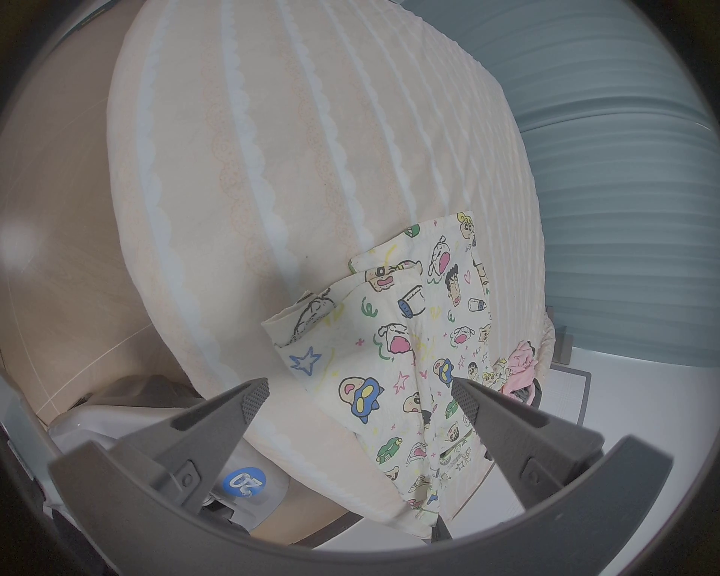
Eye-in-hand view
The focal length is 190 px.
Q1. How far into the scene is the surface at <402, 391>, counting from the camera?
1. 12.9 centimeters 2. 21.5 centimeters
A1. 2

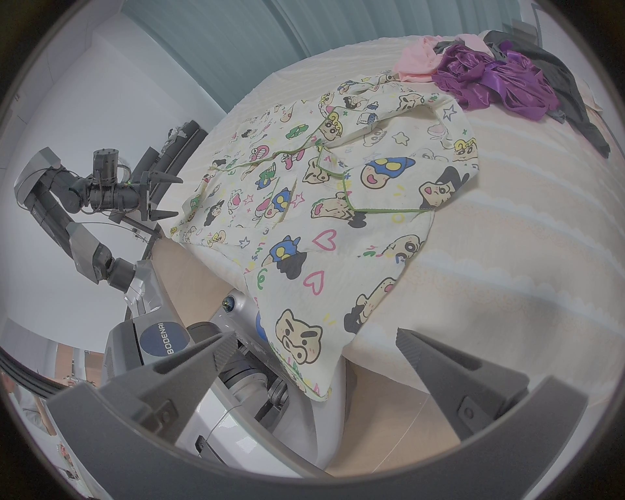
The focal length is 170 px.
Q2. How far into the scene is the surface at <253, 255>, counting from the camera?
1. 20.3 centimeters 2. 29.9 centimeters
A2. 1

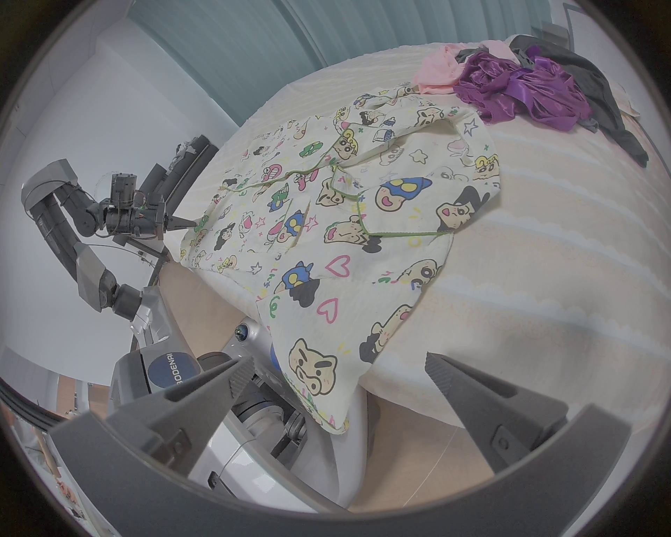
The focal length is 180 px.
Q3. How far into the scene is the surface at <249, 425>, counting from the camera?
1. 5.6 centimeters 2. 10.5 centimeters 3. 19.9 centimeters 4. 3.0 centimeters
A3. 3

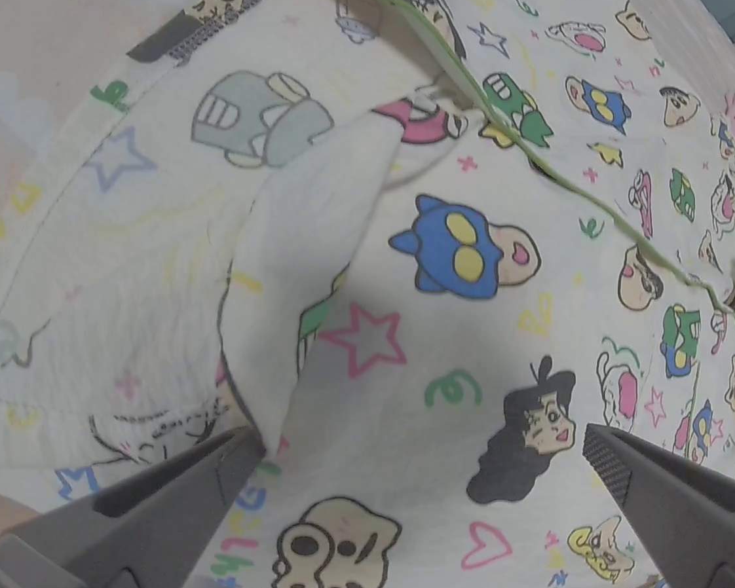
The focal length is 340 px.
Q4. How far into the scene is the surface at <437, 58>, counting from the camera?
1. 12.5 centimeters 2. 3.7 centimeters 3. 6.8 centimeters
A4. 1

